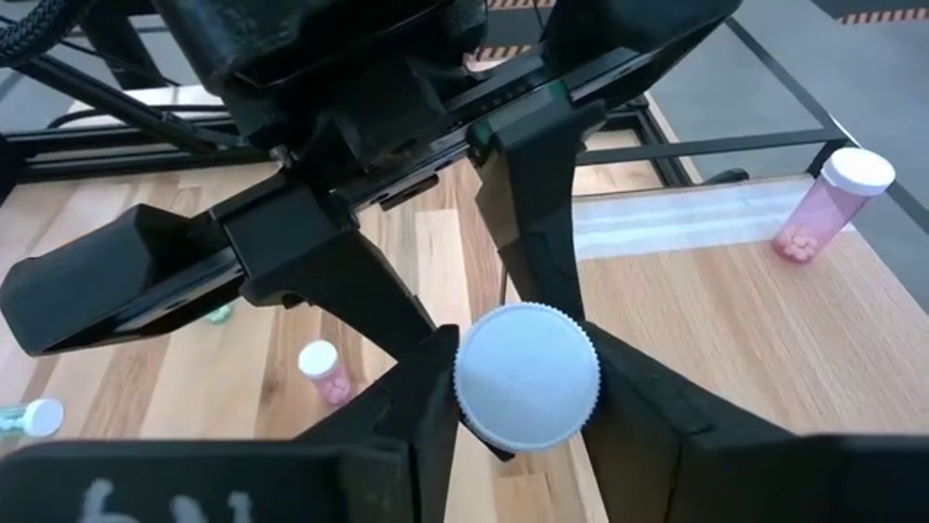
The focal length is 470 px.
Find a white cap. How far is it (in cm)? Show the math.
Position in the image: (527, 365)
Edge pixels: (526, 304), (526, 451)
Span in pixels = 451 - 304 = 147 px
Actual span ~ 2.5 cm
Distance = focal length * actual span / span in pixels = 470 * 2.5 / 147 = 8.0 cm
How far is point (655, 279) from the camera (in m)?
0.25
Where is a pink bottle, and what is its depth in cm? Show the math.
Position in the image: (857, 175)
Edge pixels: (811, 186), (847, 221)
Span in pixels = sqrt((847 - 811)**2 + (221 - 186)**2) = 50 px
Actual span ~ 2.5 cm
Distance = focal length * actual span / span in pixels = 470 * 2.5 / 50 = 23.5 cm
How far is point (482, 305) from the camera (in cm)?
41.9
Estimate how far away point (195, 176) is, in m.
0.53
